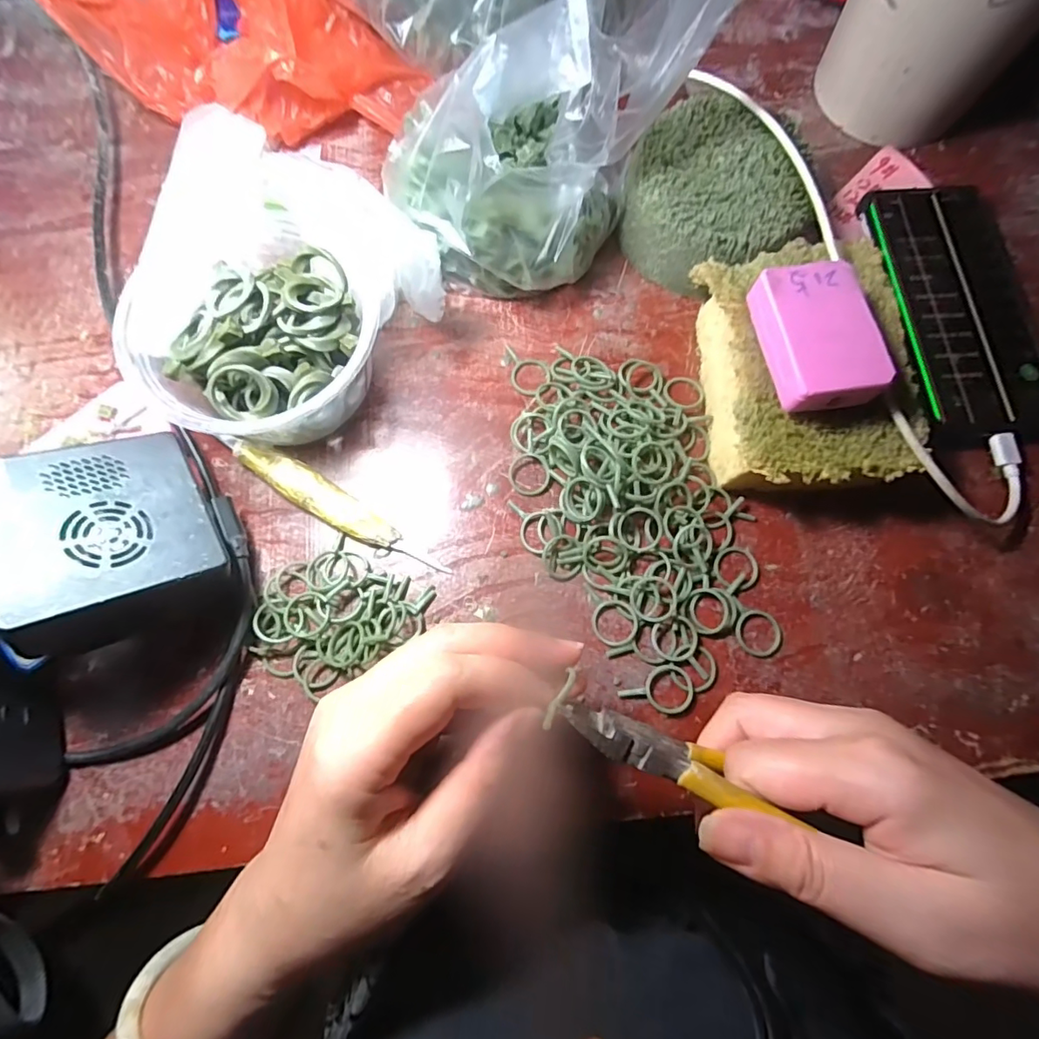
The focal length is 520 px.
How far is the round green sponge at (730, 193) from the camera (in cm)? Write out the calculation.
Edges: (620, 246), (791, 161)
True span across the view ≈ 11.1 cm
Span in the image = sqrt((791 - 620)^2 + (246 - 161)^2) = 191 px
Depth = focal length * true span / span in the image = 520 * 11.1 / 191 = 30.2 cm
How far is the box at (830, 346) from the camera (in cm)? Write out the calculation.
Edges: (794, 265), (844, 408)
True span across the view ≈ 7.1 cm
Span in the image = sqrt((844 - 794)^2 + (408 - 265)^2) = 151 px
Depth = focal length * true span / span in the image = 520 * 7.1 / 151 = 24.5 cm
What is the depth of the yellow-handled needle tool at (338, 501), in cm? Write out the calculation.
Edges: (238, 441), (447, 574)
True span across the view ≈ 12.9 cm
Span in the image = sqrt((447 - 238)^2 + (574 - 441)^2) = 248 px
Depth = focal length * true span / span in the image = 520 * 12.9 / 248 = 27.0 cm
